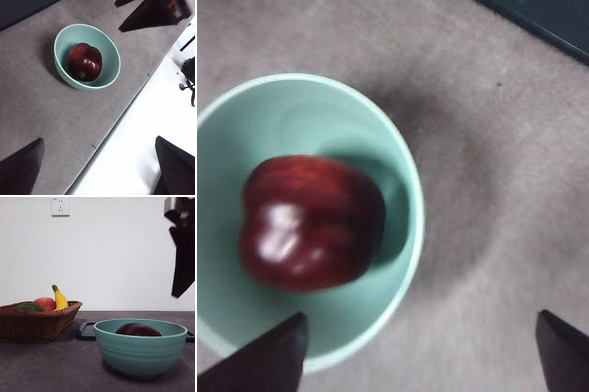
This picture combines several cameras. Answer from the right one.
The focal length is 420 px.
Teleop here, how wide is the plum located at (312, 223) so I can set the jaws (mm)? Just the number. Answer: 59
